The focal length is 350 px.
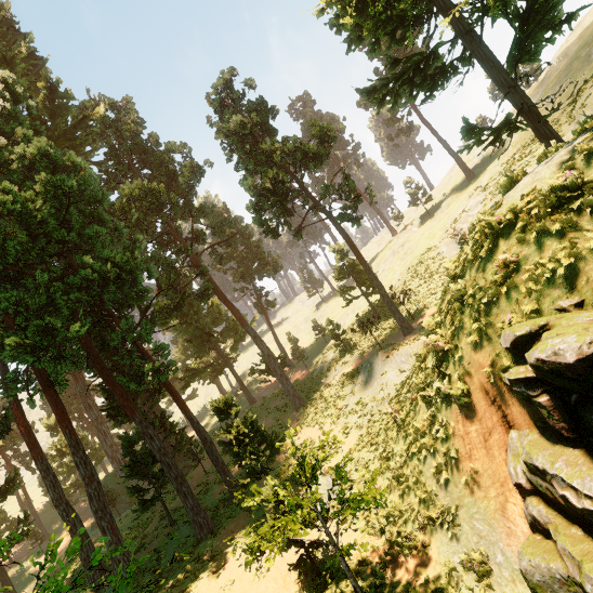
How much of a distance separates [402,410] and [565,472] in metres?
8.97

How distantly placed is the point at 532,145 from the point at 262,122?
2257 centimetres

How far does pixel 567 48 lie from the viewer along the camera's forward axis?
4474cm

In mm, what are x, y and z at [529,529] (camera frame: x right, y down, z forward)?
(5157, 5189, 7787)

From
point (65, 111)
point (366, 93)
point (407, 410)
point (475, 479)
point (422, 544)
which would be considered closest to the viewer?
point (475, 479)

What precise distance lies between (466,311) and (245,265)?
36758mm

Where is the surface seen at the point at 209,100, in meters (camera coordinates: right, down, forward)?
(-6.86, -15.26, 27.23)

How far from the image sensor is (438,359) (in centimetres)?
1110

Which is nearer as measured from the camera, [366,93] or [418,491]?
[418,491]

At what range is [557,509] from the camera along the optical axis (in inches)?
269

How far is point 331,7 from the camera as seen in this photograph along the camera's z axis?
20254 mm

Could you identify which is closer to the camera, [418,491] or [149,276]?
[418,491]

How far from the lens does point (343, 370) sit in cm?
3065

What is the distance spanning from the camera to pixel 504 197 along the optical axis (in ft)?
31.3

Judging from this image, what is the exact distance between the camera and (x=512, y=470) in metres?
7.87

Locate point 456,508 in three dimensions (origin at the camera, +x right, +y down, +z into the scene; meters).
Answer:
(4.40, 5.87, 9.63)

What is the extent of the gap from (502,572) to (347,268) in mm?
29279

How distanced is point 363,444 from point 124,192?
2465 cm

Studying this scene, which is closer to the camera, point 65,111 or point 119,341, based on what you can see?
point 119,341

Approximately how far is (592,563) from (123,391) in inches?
752

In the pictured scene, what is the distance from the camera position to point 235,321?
40.6 m

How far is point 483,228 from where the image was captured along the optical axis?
9.11 metres

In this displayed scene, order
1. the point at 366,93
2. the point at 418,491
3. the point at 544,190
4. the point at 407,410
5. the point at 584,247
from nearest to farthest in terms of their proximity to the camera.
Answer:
the point at 584,247 < the point at 544,190 < the point at 418,491 < the point at 407,410 < the point at 366,93
